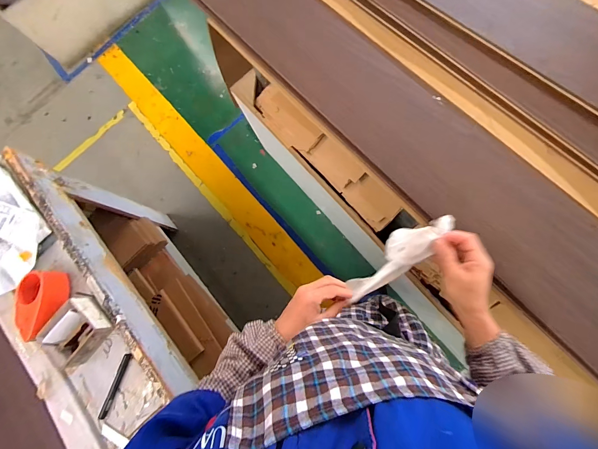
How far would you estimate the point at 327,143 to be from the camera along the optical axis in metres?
0.934

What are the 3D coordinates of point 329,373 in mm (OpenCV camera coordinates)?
(29, 143, 286)

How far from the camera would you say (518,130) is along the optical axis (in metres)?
0.634

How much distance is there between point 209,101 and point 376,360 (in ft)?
5.679

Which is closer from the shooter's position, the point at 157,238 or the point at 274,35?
the point at 274,35

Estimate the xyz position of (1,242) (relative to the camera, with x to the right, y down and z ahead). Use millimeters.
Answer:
(-715, 44, 716)

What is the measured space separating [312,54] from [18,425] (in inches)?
40.63

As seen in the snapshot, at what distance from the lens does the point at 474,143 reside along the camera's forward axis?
0.630 m

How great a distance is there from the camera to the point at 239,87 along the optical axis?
1093 millimetres

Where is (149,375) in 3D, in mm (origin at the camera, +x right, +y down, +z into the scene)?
(-317, 319, 631)

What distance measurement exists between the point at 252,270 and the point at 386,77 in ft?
3.438

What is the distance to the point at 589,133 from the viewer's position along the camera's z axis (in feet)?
1.934

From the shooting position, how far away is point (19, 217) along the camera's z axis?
738 millimetres

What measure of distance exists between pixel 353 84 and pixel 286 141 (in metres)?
0.349

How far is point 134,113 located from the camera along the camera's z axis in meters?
1.725

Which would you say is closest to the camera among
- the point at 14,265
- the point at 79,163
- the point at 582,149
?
the point at 582,149

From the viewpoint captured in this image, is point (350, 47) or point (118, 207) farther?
point (118, 207)

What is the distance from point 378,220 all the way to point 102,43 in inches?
82.17

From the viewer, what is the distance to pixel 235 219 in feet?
4.848

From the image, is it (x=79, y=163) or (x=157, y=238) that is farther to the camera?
(x=79, y=163)

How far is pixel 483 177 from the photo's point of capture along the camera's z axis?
630 mm

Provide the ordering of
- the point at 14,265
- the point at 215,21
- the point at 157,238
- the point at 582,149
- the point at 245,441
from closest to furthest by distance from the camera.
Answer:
the point at 245,441 < the point at 582,149 < the point at 14,265 < the point at 215,21 < the point at 157,238

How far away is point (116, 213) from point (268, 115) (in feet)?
2.228
